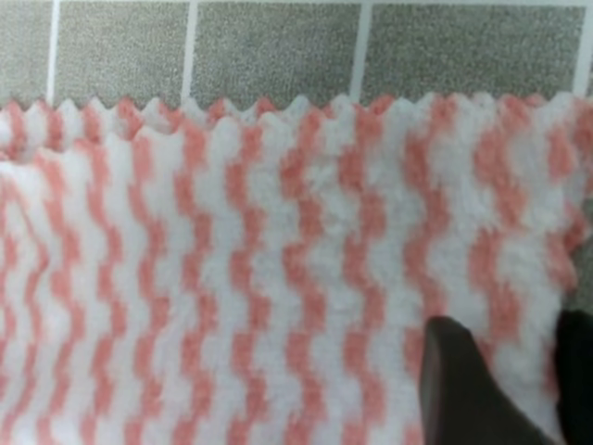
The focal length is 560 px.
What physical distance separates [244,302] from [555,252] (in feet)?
0.250

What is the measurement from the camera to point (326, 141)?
0.141 meters

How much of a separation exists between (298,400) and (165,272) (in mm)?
52

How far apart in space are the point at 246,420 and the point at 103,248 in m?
0.066

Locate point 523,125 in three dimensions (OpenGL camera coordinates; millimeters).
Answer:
(52, 25, -125)

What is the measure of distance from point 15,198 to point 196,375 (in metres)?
0.078

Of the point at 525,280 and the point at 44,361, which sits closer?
the point at 525,280

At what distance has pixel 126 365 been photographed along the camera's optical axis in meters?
0.163

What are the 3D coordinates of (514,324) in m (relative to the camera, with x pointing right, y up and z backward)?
(0.050, -0.019, -0.123)

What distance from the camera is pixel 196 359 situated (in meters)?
0.155

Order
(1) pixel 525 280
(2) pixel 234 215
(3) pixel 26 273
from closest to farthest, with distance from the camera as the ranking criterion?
(1) pixel 525 280, (2) pixel 234 215, (3) pixel 26 273

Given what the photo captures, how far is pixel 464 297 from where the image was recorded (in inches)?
5.08

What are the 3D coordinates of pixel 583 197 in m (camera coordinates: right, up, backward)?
(0.065, 0.009, -0.124)

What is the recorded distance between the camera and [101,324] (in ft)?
0.552

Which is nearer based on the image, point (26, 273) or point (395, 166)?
point (395, 166)

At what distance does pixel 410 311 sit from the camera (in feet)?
0.440

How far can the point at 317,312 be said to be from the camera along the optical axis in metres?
0.143

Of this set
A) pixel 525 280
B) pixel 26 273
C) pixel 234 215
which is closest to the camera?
pixel 525 280

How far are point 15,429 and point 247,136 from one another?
0.359ft

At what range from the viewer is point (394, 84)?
0.432ft

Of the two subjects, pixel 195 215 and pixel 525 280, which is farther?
pixel 195 215

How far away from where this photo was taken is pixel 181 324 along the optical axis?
0.518ft
